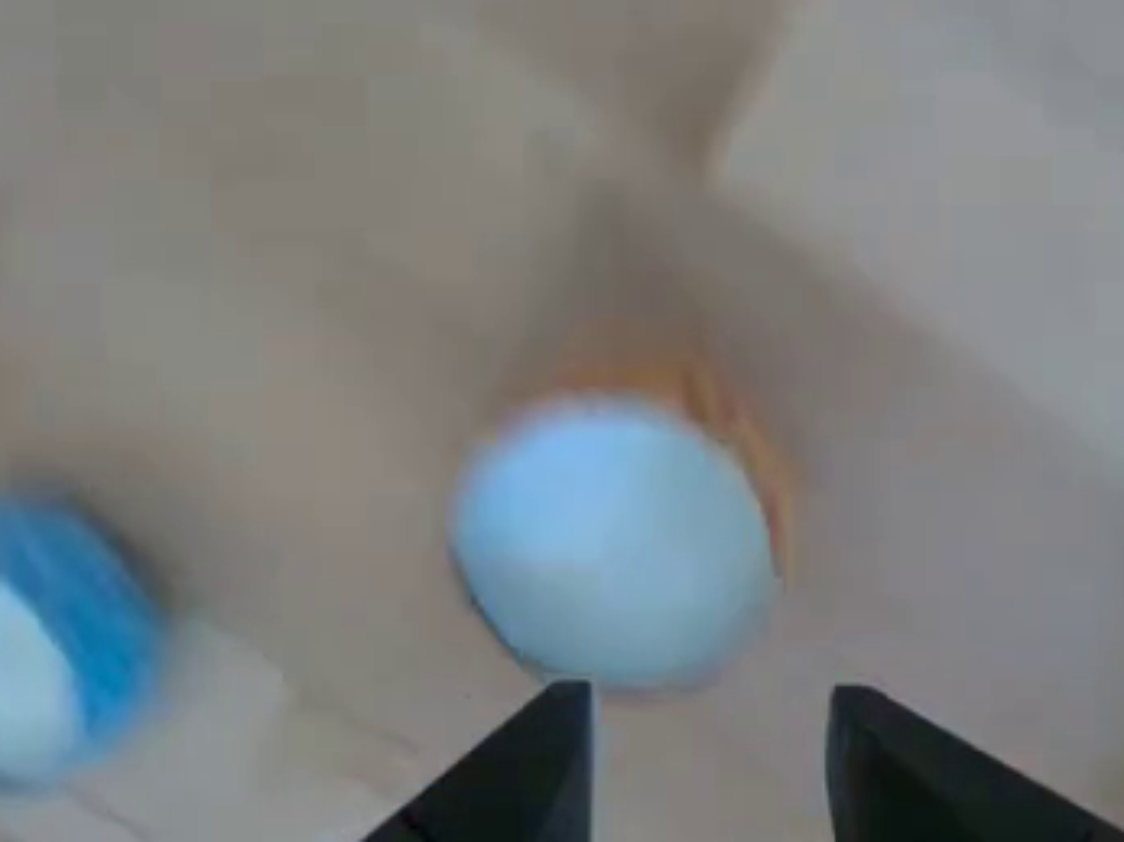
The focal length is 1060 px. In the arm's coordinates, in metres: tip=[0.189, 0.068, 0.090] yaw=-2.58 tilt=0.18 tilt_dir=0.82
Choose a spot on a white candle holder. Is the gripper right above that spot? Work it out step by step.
White candle holder: pixel (612, 544)
Spot straight below the gripper: (761, 492)
Error right in the image: about -0.025 m
Error up in the image: about -0.010 m
Image right, in the arm's axes = (cos(yaw), sin(yaw)) = (cos(-2.58), sin(-2.58)) = (-0.846, -0.533)
Image up, in the arm's axes = (-sin(yaw), cos(yaw)) = (0.533, -0.846)
Move = error right * image right + error up * image up = -0.025 * (-0.846, -0.533) + (-0.010) * (0.533, -0.846) = (0.016, 0.022) m
New position = tip + move = (0.189, 0.068) + (0.016, 0.022) = (0.205, 0.090) m
Length of the move = sqrt(0.016^2 + 0.022^2) = 0.027 m
Lined up (within 0.02 m)? 0.027 >= 0.02, so no
